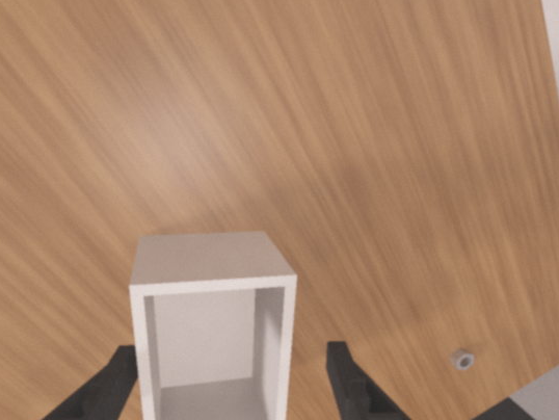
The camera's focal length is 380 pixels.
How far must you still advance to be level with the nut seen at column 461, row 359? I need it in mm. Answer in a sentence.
Looking down the gripper's axis, the fingertips are behind the nut seen at column 461, row 359 by 74 mm.
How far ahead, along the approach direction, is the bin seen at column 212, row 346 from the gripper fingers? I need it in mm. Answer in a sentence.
Ignoring sideways offset, the bin seen at column 212, row 346 is ahead of the fingertips along the tool axis by 40 mm.
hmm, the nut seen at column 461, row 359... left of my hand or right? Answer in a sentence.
With respect to the fingers, the nut seen at column 461, row 359 is located on the right.
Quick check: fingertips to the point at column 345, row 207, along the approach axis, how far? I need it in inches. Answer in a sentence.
Only counting the approach direction, the point at column 345, row 207 is forward of the fingertip plane by 2.1 in.
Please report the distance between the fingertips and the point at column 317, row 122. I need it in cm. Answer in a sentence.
From the fingertips, the distance to the point at column 317, row 122 comes to 11.9 cm.
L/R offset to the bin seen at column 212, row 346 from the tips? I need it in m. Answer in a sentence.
Measured left/right from the fingertips, the bin seen at column 212, row 346 sits 0.014 m to the left.
